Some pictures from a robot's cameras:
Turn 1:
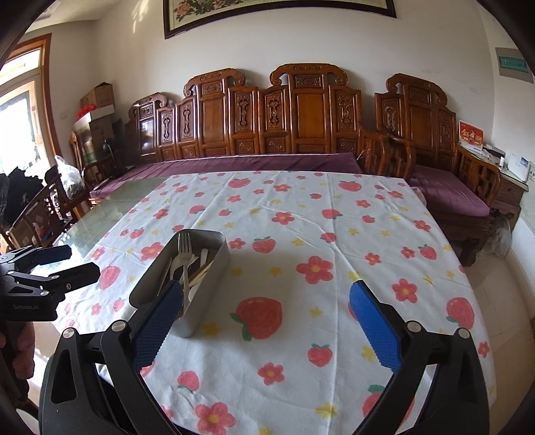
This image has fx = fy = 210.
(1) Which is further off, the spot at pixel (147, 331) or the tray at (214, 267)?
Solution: The tray at (214, 267)
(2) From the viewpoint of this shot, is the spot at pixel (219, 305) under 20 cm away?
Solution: Nope
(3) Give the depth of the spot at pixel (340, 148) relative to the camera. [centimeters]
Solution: About 123.9 cm
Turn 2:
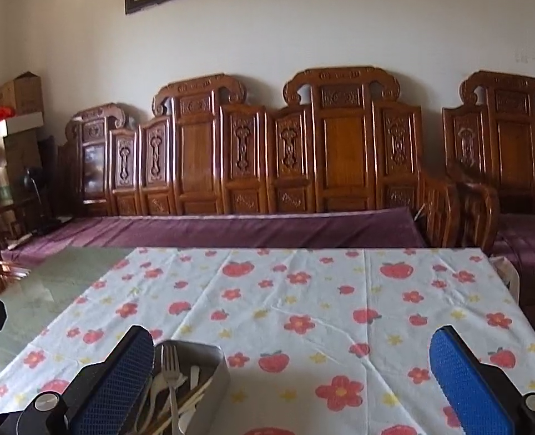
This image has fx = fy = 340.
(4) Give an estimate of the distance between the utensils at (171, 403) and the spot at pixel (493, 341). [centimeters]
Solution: About 53.1 cm
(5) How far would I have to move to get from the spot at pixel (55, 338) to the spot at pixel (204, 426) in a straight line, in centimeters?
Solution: About 44.0 cm
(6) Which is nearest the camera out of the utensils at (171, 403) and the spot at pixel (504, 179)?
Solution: The utensils at (171, 403)
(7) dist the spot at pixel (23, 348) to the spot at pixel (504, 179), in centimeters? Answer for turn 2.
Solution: About 179.7 cm
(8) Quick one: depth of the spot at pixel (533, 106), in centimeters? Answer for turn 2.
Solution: About 116.8 cm
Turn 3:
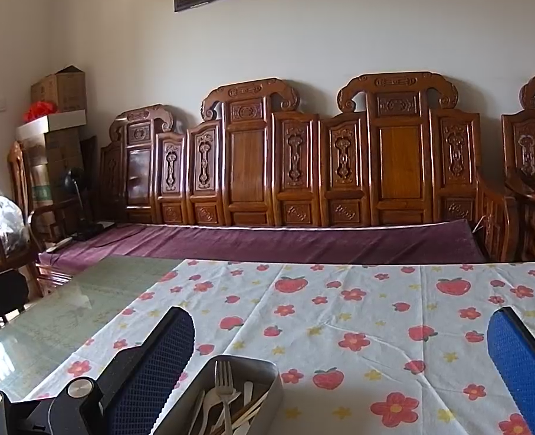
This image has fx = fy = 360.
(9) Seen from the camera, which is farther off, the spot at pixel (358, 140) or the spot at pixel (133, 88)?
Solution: The spot at pixel (133, 88)
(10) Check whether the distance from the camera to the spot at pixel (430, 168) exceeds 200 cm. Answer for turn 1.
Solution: Nope
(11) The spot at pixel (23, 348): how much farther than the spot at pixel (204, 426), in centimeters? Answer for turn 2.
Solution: About 18.7 cm
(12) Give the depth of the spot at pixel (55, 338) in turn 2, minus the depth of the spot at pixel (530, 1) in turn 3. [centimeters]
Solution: -45.7 cm
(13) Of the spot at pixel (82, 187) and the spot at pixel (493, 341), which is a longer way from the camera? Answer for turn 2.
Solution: The spot at pixel (82, 187)
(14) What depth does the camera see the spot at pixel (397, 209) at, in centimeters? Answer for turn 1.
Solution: About 50.6 cm
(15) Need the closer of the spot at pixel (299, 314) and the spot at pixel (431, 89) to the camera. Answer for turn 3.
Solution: The spot at pixel (299, 314)
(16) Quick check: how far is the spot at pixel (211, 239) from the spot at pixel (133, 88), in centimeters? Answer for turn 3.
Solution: About 109.7 cm
